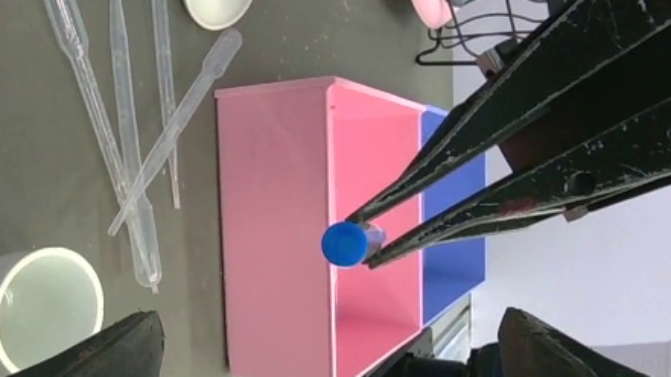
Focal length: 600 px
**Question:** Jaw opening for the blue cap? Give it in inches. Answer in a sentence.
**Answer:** The estimated width of the blue cap is 0.5in.

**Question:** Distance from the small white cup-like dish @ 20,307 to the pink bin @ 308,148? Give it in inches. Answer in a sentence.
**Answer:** The actual distance between the pink bin @ 308,148 and the small white cup-like dish @ 20,307 is close to 6.2in.

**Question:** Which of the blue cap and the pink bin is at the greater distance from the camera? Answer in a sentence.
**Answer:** Depth comparison of the blue cap and the pink bin: the farther is the pink bin.

